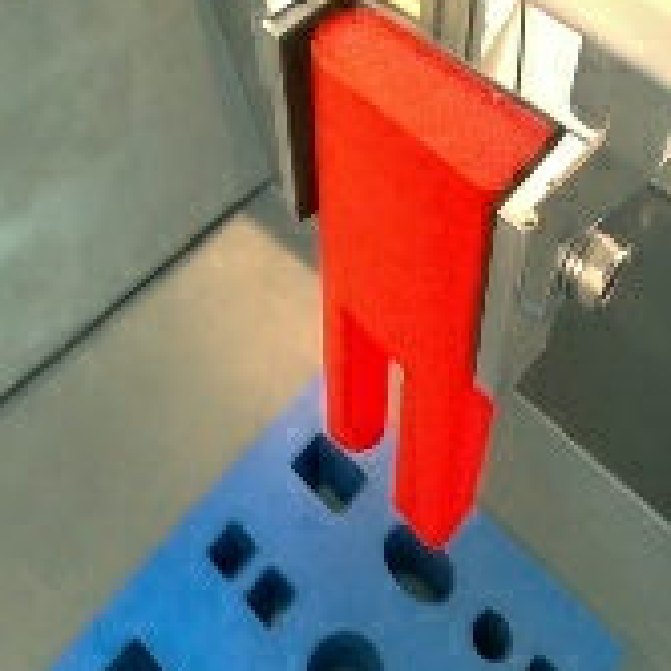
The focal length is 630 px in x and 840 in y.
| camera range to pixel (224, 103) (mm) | 593 |
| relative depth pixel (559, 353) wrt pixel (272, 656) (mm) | 104 |
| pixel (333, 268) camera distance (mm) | 151 |
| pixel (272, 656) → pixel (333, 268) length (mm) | 231 |
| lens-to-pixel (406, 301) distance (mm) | 134 |
